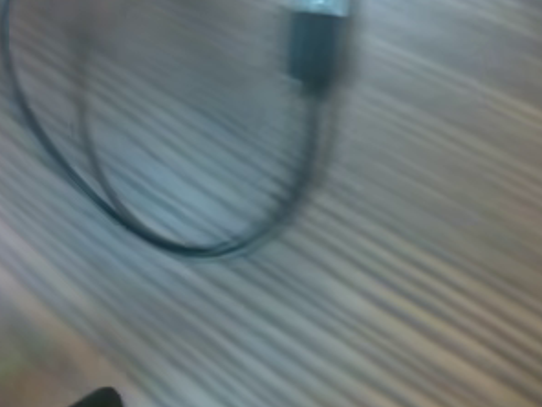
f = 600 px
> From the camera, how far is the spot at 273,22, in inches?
6.7 in.
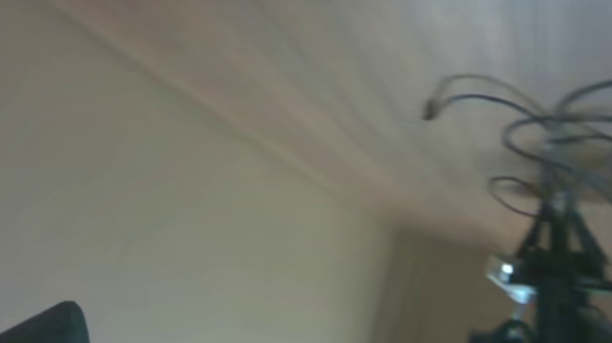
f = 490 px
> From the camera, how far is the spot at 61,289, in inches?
20.1 in.
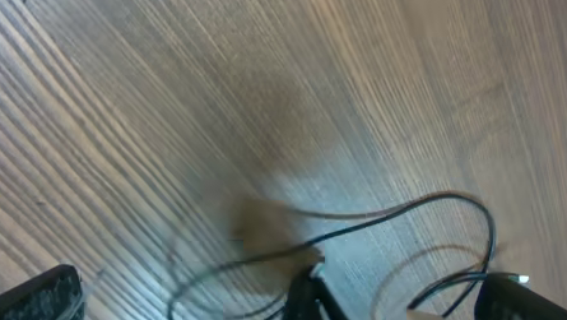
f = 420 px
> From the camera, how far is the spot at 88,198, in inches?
9.6 in.
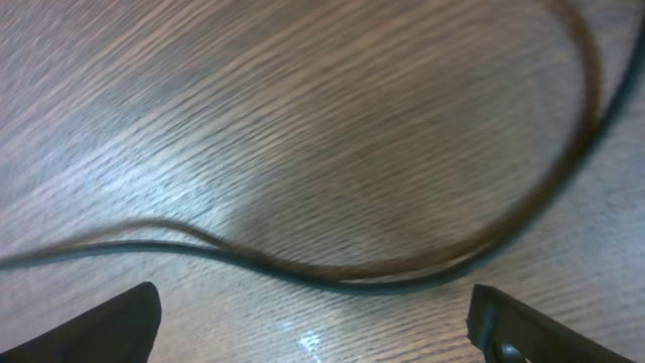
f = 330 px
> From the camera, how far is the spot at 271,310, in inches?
4.8 in.
